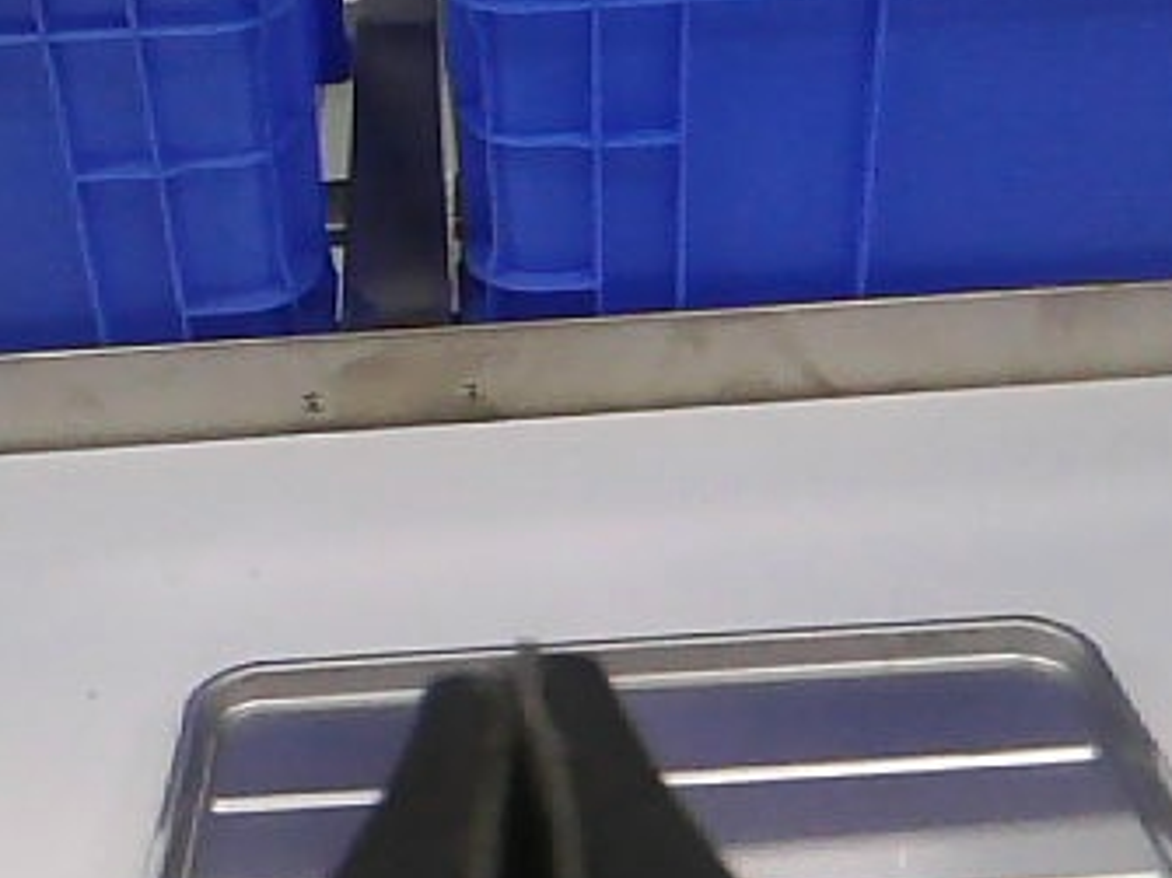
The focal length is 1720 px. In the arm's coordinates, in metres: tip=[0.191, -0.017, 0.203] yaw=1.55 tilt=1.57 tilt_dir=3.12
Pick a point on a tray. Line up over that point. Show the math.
Tray: pixel (1124, 834)
Where the gripper would land: below the picture
Gap right in the picture ≈ 0.132 m
Gap up in the picture ≈ 0.236 m
Picture right, in the arm's axes = (cos(yaw), sin(yaw)) = (cos(1.55), sin(1.55)) = (0.021, 1.000)
Picture up, in the arm's axes = (-sin(yaw), cos(yaw)) = (-1.000, 0.021)
Move = gap right * picture right + gap up * picture up = 0.132 * (0.021, 1.000) + 0.236 * (-1.000, 0.021) = (-0.233, 0.137) m
New position = tip + move = (0.191, -0.017) + (-0.233, 0.137) = (-0.042, 0.120) m
Distance to move = sqrt((-0.233)^2 + 0.137^2) = 0.270 m
Lined up before the move (within 0.02 m)? 0.270 >= 0.02, so no
